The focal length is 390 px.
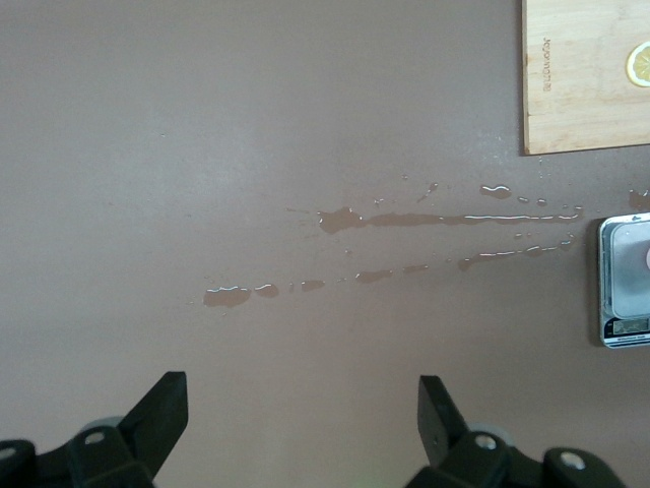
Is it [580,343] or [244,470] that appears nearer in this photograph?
[580,343]

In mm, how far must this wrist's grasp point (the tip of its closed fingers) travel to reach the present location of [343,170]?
455

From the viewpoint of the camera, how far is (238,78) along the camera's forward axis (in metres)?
0.56

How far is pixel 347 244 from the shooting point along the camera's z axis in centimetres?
59.9

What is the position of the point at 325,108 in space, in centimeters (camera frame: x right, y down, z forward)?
(-0.4, -20.2, 56.8)

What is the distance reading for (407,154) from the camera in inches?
22.72

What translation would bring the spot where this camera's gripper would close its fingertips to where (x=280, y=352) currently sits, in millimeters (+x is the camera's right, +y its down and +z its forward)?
(-65, 103, 463)

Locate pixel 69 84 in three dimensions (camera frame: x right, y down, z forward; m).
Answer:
(-0.374, -0.236, 0.564)

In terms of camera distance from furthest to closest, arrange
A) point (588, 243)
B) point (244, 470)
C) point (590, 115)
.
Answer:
point (244, 470)
point (588, 243)
point (590, 115)

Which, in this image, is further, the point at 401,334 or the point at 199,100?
the point at 401,334

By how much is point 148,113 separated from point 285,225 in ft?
0.84

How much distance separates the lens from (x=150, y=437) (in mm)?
120

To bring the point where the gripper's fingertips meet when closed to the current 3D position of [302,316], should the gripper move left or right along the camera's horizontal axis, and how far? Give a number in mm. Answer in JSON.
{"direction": "left", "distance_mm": 30}

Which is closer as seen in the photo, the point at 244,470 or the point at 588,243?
the point at 588,243

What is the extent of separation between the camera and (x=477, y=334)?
0.62 m

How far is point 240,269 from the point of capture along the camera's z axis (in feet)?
1.99

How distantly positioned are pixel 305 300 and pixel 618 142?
0.51 m

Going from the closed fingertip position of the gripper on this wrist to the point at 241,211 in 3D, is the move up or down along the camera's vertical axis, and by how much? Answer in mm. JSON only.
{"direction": "up", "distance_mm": 117}

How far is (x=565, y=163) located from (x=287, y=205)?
1.361ft

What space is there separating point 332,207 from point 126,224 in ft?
1.03

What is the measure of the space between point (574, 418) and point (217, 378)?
1.927 feet

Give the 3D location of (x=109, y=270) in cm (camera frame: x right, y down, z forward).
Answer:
(-34.1, 3.5, 60.9)

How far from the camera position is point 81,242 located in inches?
23.68

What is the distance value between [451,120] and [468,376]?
400 millimetres

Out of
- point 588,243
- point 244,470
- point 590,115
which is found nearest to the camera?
point 590,115

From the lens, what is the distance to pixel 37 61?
559 millimetres

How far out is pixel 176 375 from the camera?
0.15 metres
